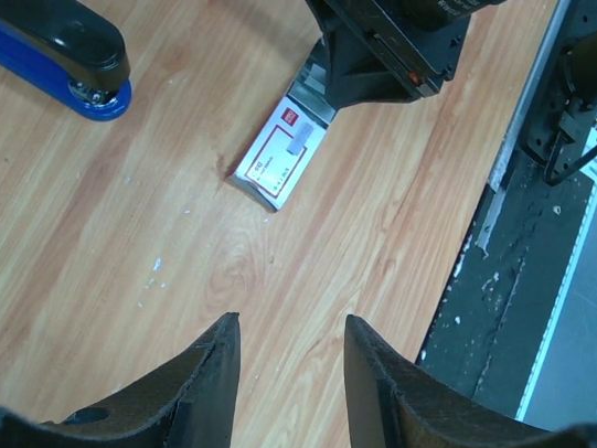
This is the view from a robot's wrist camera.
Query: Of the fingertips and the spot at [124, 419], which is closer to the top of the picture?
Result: the fingertips
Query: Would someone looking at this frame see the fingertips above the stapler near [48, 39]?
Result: no
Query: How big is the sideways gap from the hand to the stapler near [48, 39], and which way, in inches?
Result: 4.5 in left
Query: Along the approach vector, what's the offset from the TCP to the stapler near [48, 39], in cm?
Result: 14.0 cm
